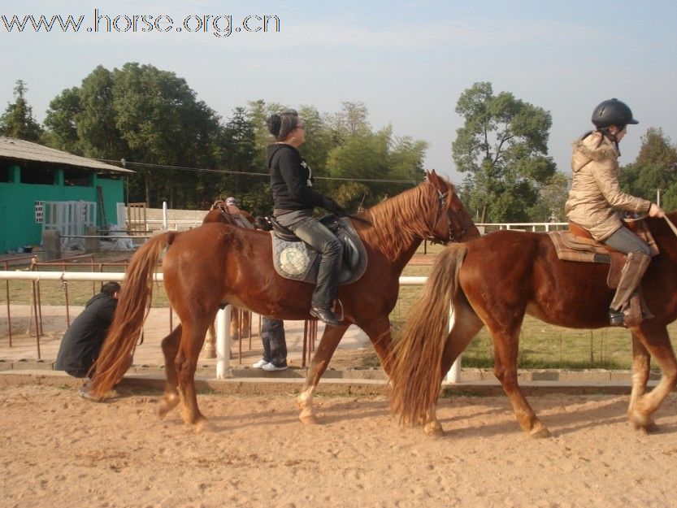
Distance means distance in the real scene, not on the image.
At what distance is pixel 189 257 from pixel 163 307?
759 centimetres

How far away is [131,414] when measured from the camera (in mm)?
5798

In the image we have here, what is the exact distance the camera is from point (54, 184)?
103 ft

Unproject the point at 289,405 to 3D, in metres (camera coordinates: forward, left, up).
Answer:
(6.17, 0.48, -1.48)

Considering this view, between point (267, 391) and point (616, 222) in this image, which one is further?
point (267, 391)

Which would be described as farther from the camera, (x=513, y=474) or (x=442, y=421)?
(x=442, y=421)

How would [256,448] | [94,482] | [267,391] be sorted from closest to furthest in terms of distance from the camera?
1. [94,482]
2. [256,448]
3. [267,391]

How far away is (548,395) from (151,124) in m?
54.4

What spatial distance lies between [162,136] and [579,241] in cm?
5495

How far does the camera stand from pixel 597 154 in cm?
510

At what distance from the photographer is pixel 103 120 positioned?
57545 mm

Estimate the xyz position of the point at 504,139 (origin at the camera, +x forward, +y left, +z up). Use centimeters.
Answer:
(4846, -1273, 880)

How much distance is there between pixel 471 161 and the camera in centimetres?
4837

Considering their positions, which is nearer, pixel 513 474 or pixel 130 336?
pixel 513 474

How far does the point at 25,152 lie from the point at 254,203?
2344 centimetres

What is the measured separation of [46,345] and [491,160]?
42435 millimetres

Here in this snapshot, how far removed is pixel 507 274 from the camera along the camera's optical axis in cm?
512

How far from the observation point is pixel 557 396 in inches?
251

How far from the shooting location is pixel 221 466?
4.53 metres

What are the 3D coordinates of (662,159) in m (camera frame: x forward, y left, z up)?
(63.51, -32.64, 9.49)

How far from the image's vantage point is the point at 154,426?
5.51m

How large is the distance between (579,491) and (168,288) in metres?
3.64

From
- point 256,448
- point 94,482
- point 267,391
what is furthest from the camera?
point 267,391
